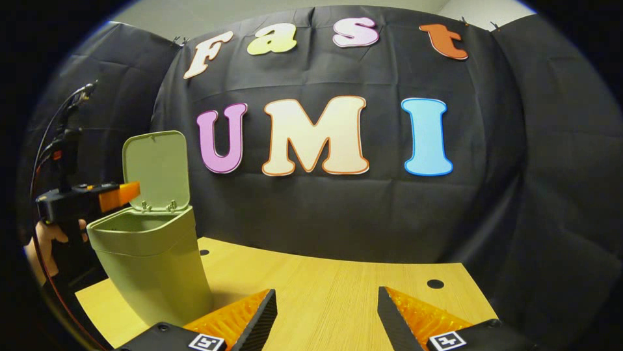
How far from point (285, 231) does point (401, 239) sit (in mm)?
405

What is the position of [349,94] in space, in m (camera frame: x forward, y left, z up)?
(0.645, -0.121, 0.314)

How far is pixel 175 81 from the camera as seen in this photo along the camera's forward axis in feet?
2.828

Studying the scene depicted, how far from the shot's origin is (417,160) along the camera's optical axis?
0.589 metres

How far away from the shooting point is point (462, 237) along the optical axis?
0.549 meters

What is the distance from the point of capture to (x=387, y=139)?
0.616 m

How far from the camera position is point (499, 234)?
0.503 meters

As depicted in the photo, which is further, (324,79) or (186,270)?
(324,79)

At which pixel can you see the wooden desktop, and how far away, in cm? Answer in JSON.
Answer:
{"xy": [328, 310], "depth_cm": 39.8}

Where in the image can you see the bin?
(149,261)

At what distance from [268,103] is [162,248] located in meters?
0.631

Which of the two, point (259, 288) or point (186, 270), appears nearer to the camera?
point (186, 270)

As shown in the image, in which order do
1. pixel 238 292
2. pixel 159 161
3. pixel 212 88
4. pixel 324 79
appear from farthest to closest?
pixel 212 88, pixel 324 79, pixel 238 292, pixel 159 161

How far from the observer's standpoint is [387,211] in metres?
0.620

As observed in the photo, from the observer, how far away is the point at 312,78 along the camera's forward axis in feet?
2.216

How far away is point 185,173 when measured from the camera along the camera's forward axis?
0.426 metres

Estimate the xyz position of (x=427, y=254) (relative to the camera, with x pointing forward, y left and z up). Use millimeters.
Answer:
(584, -398, -301)

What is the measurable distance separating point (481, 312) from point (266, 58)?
1195mm

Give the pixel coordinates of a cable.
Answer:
(47, 127)

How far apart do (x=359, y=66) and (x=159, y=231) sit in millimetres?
772
